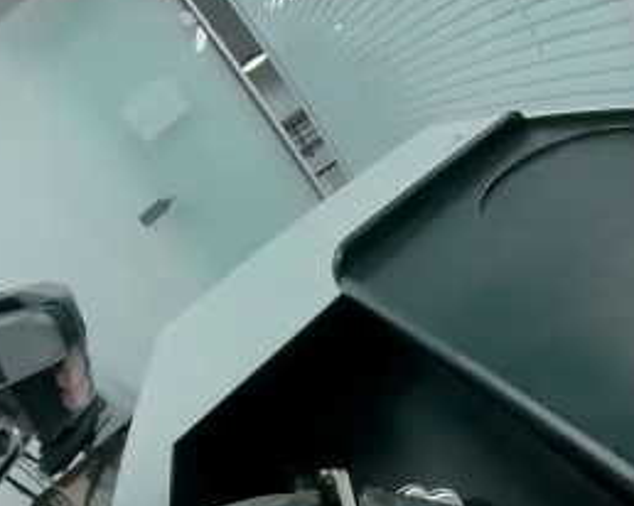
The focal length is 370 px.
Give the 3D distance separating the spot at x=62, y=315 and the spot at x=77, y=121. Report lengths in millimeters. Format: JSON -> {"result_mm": 2165}
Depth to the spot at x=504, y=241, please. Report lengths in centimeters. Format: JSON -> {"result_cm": 11.9}
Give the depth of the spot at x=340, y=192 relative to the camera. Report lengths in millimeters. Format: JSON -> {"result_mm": 609}
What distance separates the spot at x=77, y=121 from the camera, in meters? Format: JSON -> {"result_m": 1.802}
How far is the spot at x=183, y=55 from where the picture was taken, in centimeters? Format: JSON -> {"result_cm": 186.6}
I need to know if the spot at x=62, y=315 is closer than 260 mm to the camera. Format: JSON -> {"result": true}
